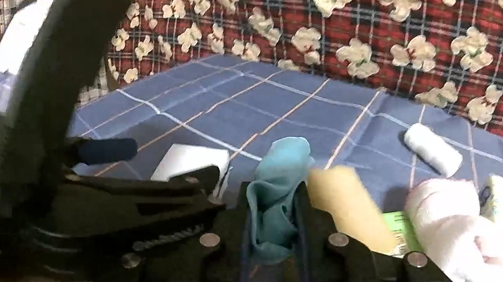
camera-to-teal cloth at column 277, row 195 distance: 10.7 centimeters
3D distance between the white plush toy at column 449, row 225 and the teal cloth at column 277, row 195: 10.3 centimeters
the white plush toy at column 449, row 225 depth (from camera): 11.4 centimeters
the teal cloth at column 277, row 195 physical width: 2.1 centimeters
